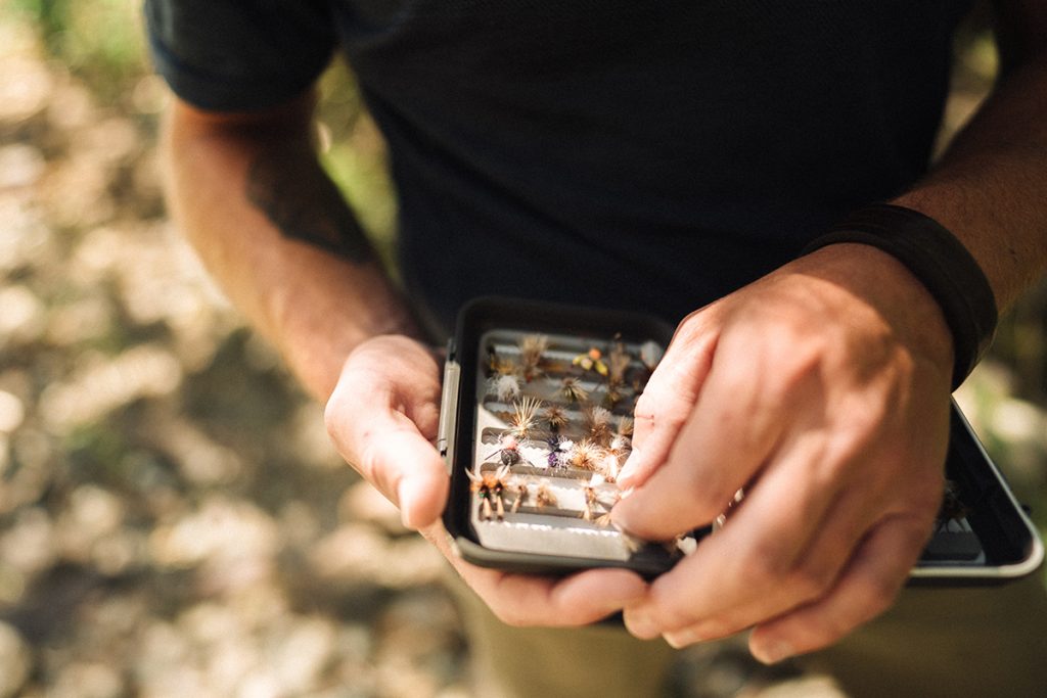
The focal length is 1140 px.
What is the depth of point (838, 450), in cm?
32.0
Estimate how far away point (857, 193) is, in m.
0.446
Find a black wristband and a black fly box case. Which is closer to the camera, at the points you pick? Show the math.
Black wristband: pixel (930, 271), depth ≈ 35.1 cm
Black fly box case: pixel (580, 445), depth ≈ 38.9 cm
Comparison: 35.1 < 38.9
Closer: black wristband
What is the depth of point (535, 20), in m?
0.409
